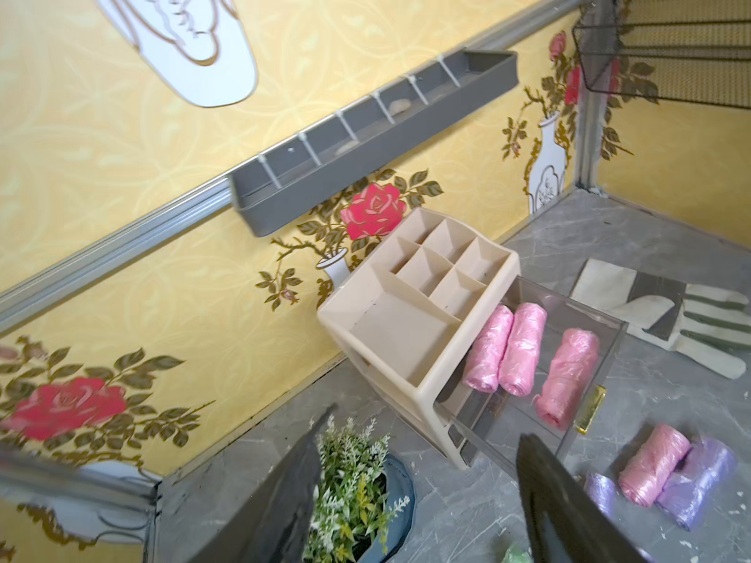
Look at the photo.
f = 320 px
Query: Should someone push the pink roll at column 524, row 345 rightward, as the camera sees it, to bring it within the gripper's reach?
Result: no
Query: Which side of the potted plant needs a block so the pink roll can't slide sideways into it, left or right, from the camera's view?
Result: right
